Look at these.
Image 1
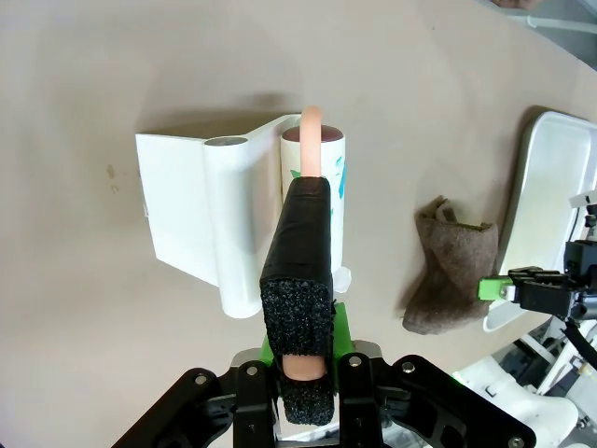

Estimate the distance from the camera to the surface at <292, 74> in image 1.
It's 23.9 centimeters away.

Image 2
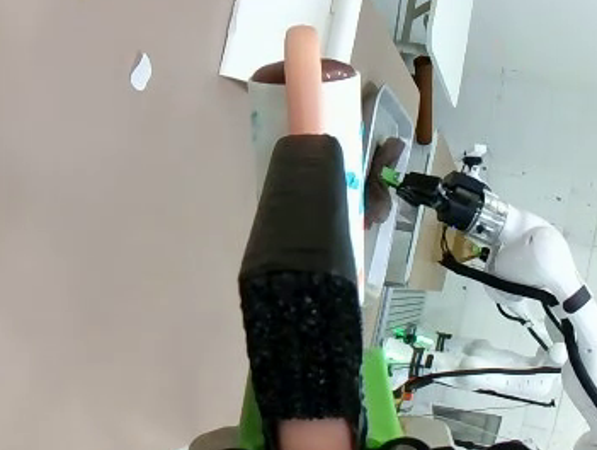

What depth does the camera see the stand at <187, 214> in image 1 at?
21.4 centimeters or so.

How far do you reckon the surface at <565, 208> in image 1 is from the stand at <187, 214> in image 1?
They're about 63.3 centimeters apart.

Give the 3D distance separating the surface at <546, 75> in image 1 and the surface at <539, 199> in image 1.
Close to 19.9 centimeters.

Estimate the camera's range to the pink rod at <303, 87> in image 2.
The camera is 14.7 centimeters from the pink rod at <303, 87> in image 2.

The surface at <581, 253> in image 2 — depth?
Its depth is about 384.1 centimeters.

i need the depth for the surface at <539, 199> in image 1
About 44.4 centimeters from the camera.

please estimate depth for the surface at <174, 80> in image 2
I'd estimate 46.0 centimeters.

